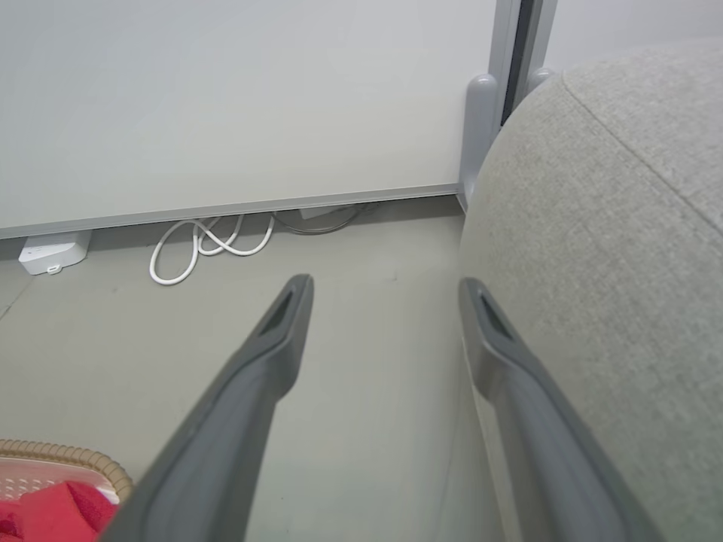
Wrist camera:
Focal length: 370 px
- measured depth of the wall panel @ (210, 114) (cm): 48.6
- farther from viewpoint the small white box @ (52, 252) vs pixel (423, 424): small white box @ (52, 252)
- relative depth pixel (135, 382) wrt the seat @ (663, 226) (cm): 35.8
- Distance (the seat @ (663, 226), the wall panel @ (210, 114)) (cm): 51.1
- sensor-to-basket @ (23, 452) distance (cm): 26.4
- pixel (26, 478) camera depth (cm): 28.1
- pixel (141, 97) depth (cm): 46.8
